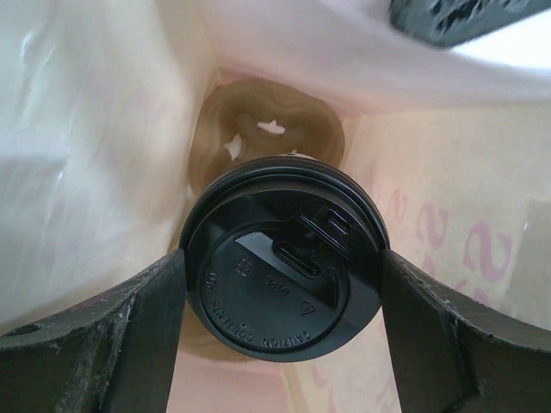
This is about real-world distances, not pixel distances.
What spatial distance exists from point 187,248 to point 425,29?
0.111 meters

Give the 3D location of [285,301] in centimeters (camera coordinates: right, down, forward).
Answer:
(0.4, 3.7, 14.4)

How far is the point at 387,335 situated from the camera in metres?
0.131

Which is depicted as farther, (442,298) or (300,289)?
(300,289)

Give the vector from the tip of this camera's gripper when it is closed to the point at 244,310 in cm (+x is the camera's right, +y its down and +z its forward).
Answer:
(-1.6, 1.9, -0.4)

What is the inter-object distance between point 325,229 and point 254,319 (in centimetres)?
4.6

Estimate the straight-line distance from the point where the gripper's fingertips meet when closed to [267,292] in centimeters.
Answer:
1.5

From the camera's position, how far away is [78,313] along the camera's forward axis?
3.48 inches

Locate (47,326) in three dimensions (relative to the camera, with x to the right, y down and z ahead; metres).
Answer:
(-0.048, 0.025, 0.080)

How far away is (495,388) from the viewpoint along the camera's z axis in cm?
6.2

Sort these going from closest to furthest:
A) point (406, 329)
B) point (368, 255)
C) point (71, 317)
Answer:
1. point (71, 317)
2. point (406, 329)
3. point (368, 255)

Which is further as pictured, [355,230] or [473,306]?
[355,230]

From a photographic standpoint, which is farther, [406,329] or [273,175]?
[273,175]

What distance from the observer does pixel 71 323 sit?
80mm

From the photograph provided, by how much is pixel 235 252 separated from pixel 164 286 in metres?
0.033

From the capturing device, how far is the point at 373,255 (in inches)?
5.35

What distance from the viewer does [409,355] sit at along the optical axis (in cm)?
10.8

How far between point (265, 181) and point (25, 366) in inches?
3.79

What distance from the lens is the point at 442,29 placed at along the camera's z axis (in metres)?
0.059

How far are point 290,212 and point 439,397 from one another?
75 mm

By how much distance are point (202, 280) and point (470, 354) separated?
96 millimetres

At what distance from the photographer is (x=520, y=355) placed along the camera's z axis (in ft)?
0.184

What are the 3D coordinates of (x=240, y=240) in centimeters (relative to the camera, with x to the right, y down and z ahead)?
(-1.3, 1.3, 14.0)

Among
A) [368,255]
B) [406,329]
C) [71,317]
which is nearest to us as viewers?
[71,317]

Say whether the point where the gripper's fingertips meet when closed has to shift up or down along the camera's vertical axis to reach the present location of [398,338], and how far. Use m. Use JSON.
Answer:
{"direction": "down", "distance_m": 0.022}

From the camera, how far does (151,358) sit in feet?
0.345

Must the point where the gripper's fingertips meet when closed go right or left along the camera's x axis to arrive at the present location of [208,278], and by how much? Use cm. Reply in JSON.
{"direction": "left", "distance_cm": 2.9}
